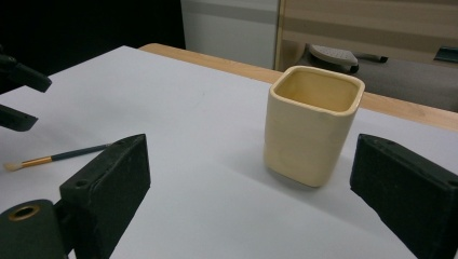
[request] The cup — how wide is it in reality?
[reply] 7.7cm
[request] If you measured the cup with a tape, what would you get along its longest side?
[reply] 12.8cm
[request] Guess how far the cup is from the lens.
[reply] 21.4cm
